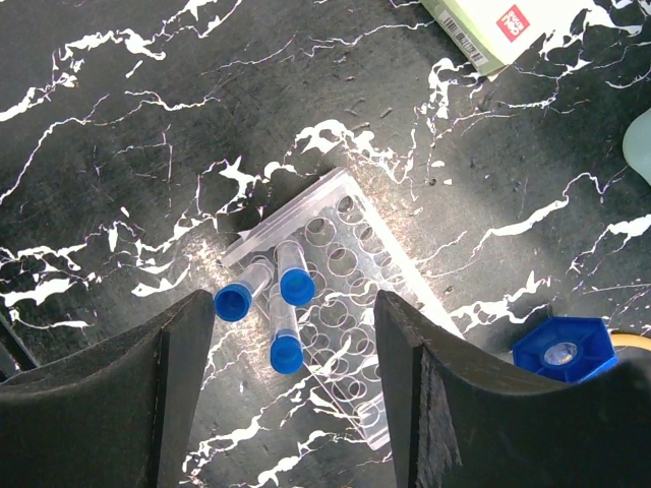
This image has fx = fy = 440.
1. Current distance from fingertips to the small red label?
16.5 centimeters
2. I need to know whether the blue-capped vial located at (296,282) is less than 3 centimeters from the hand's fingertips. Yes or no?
yes
